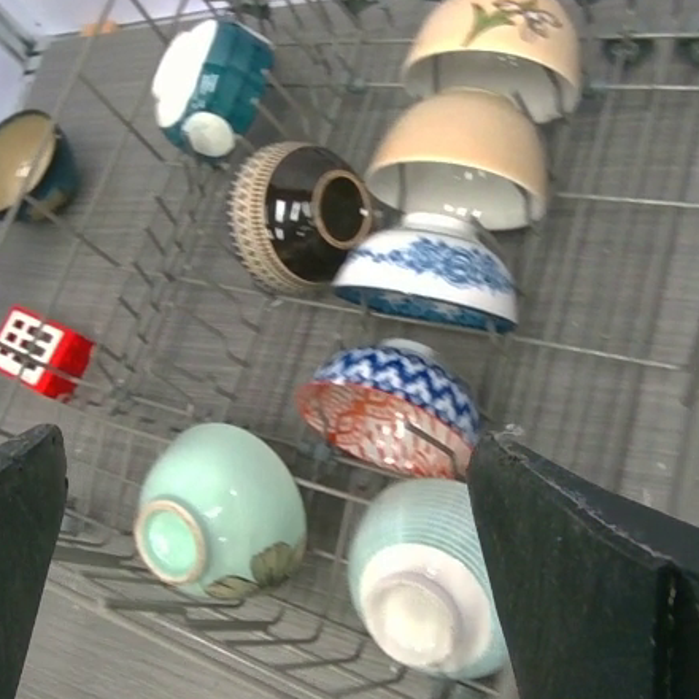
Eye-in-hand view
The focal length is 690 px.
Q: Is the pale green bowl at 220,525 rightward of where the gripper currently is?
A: no
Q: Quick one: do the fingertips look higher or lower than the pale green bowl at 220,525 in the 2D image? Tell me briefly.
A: In the 2D image, the fingertips appear higher than the pale green bowl at 220,525.
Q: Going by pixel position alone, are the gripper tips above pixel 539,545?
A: Yes.
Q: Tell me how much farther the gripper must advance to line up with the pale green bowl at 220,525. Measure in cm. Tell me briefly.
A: 10.5 cm.
